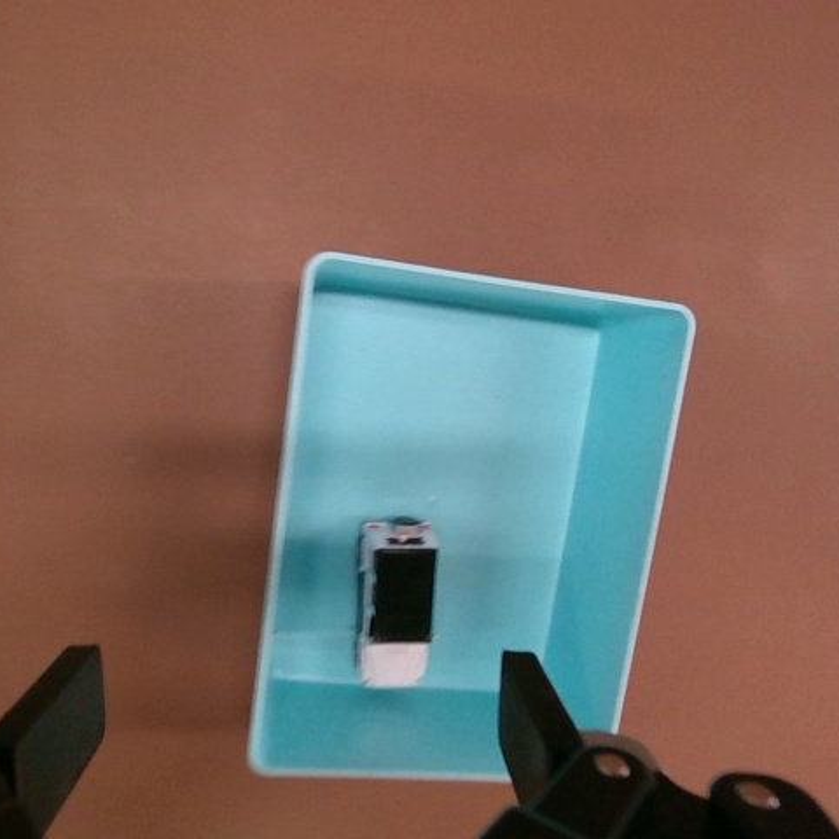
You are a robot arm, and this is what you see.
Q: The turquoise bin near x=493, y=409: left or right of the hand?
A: The turquoise bin near x=493, y=409? right.
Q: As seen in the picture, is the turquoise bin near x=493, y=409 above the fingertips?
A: Yes.
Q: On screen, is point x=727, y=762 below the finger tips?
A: Yes.
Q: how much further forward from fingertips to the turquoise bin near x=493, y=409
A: 34.7 cm in the pointing direction.
